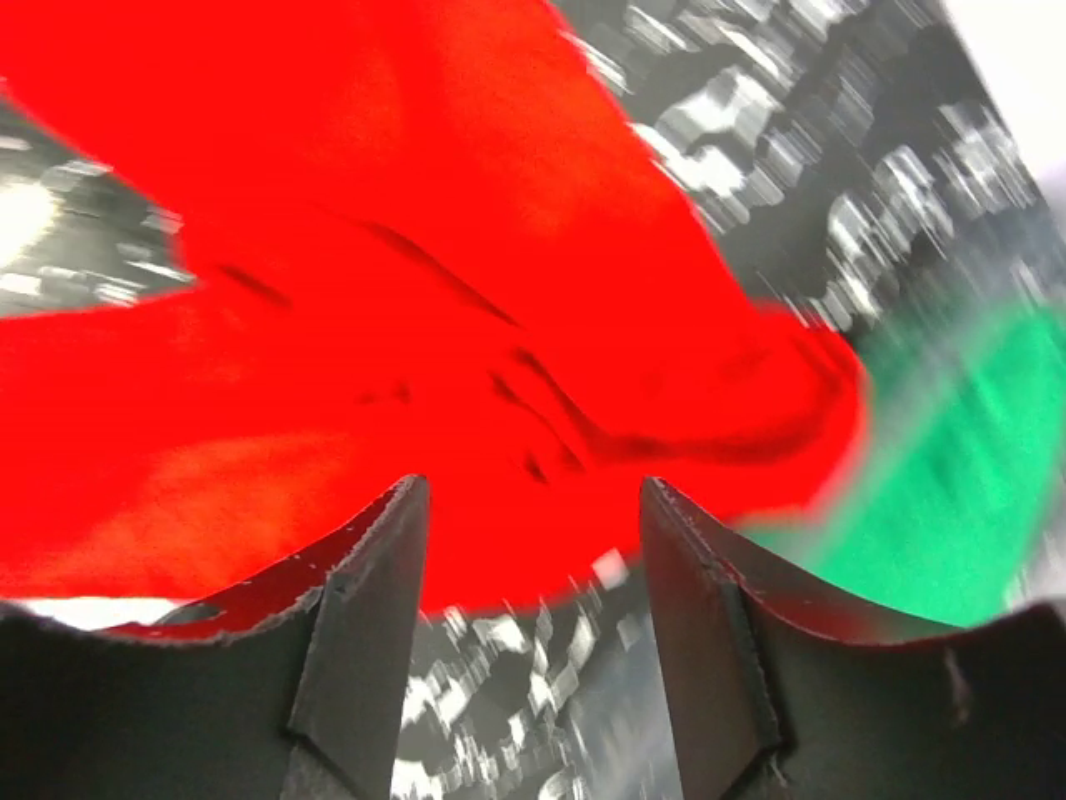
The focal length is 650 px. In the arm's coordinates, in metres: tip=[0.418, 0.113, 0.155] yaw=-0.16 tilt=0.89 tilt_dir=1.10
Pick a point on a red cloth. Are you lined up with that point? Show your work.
Red cloth: pixel (417, 300)
Where the gripper would land, going straight down: (423, 444)
Gap right in the picture ~ -0.002 m
Gap up in the picture ~ 0.059 m
Picture right, in the arm's axes = (cos(yaw), sin(yaw)) = (cos(-0.16), sin(-0.16)) = (0.987, -0.159)
Picture up, in the arm's axes = (-sin(yaw), cos(yaw)) = (0.159, 0.987)
Move = gap right * picture right + gap up * picture up = -0.002 * (0.987, -0.159) + 0.059 * (0.159, 0.987) = (0.007, 0.059) m
Goal = tip + move = (0.418, 0.113) + (0.007, 0.059) = (0.425, 0.172) m
Length of the move = sqrt(0.007**2 + 0.059**2) = 0.059 m
Lined up (within 0.02 m)? 0.059 >= 0.02, so no
